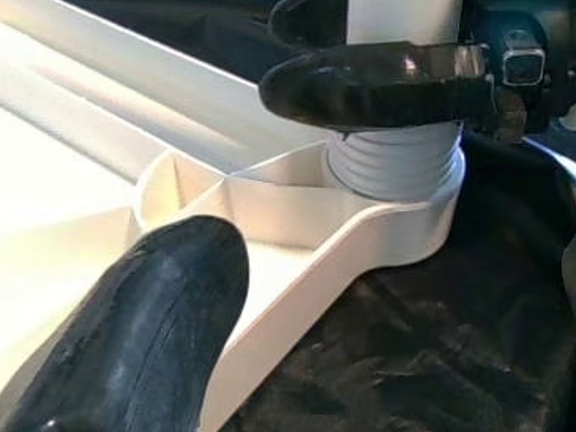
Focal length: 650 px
the upturned white tabletop at (21, 160) distance to camera = 0.299 meters
viewer distance to the spot at pixel (477, 163) = 0.272 meters
measured depth of the spot at pixel (455, 52) = 0.191 meters
distance camera to the spot at pixel (524, 27) = 0.189 meters
the spot at pixel (480, 67) depth (from camera) = 0.191 meters
depth reading for the spot at pixel (346, 270) = 0.240 meters
camera-to-spot at pixel (422, 90) distance = 0.191 meters
